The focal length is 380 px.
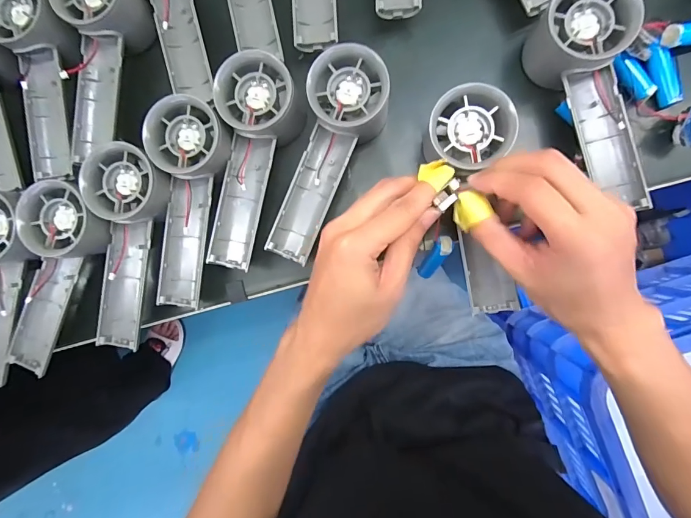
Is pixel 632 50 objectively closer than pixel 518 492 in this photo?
Yes

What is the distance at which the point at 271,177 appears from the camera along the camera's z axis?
300 millimetres

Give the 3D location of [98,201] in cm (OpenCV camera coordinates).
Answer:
(-18.7, -4.4, 28.4)

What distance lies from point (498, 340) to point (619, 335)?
0.27 m

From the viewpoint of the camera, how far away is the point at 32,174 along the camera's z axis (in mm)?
306

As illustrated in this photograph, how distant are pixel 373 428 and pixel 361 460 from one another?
39mm

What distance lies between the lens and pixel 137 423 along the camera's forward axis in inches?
39.59

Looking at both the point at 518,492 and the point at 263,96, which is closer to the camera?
the point at 263,96

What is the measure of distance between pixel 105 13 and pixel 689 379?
1.613ft

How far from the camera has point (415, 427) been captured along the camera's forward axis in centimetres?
38.6

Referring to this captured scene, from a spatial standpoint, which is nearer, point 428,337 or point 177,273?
point 177,273

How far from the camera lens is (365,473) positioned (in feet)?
1.09

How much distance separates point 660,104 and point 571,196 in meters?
0.16

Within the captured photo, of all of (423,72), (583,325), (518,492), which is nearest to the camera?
(583,325)

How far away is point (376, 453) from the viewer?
0.35 metres

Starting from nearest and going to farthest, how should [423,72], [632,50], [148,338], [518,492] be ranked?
[632,50] < [518,492] < [423,72] < [148,338]

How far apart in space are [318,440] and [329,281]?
0.22m

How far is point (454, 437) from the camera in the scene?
377mm

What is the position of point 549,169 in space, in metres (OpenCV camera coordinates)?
(0.113, -0.050, 0.208)

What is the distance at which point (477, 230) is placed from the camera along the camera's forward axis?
9.52 inches

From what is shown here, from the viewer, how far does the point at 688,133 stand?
0.880ft

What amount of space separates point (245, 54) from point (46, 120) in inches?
7.27

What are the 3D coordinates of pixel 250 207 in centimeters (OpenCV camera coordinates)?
(-7.5, -4.1, 29.8)
